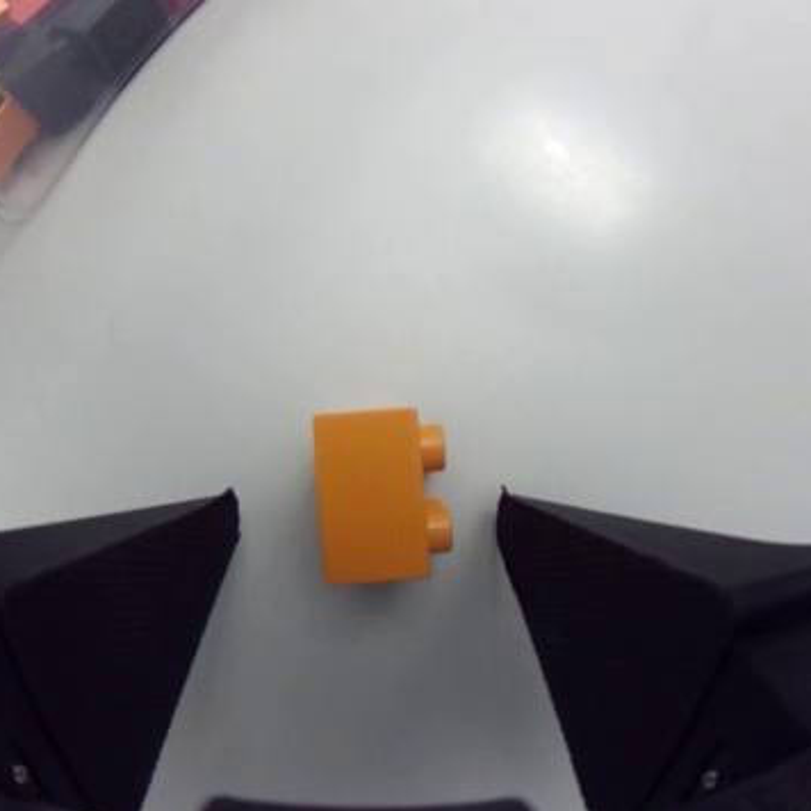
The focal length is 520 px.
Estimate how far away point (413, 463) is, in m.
0.092
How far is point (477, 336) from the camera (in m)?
0.124
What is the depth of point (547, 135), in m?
0.132
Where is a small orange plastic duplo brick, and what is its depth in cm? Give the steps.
Location: (370, 495)
Edge pixels: (375, 408), (388, 581)
Size in pixels = sqrt((388 - 375)^2 + (581 - 408)^2) = 173 px
Physical size: about 3.2 cm
Depth = focal length * physical size / size in pixels = 520 * 3.2 / 173 = 9.6 cm
